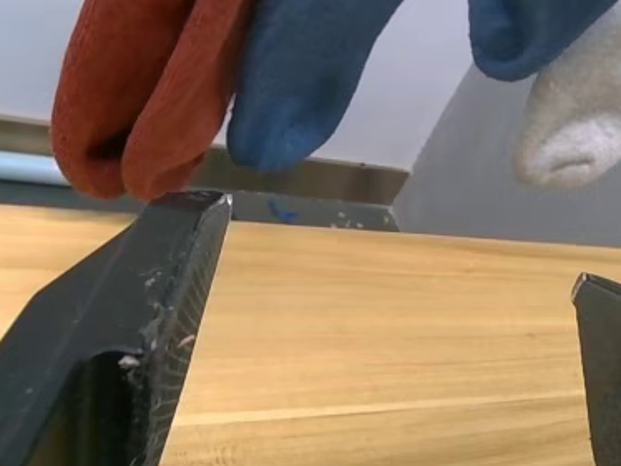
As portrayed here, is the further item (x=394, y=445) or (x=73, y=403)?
(x=394, y=445)

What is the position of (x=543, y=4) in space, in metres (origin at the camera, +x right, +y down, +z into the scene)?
(0.096, -0.094, 0.261)

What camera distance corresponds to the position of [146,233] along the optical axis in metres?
0.080

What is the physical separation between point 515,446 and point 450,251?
0.122m

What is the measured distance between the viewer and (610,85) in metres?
0.297

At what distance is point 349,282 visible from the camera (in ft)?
1.126

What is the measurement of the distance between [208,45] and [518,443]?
0.219 metres

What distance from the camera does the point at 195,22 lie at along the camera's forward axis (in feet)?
0.675

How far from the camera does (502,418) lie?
0.994ft

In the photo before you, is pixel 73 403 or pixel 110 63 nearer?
pixel 73 403

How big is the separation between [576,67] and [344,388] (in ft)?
0.603

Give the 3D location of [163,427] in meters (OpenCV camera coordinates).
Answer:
(-0.016, 0.022, 0.074)

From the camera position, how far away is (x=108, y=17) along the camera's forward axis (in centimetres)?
19.7

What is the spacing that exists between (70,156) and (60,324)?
165 mm

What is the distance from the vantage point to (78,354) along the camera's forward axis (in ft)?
0.207

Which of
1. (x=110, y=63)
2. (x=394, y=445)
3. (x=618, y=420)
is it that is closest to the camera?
(x=618, y=420)

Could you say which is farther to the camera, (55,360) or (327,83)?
(327,83)

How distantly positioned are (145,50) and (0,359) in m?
0.161

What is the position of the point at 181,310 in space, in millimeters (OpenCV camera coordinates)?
(-14, 9, 73)

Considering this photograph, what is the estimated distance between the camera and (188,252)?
77mm

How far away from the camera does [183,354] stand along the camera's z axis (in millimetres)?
79

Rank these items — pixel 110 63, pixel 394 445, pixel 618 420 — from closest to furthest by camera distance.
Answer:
1. pixel 618 420
2. pixel 110 63
3. pixel 394 445

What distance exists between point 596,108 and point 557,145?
0.026 metres
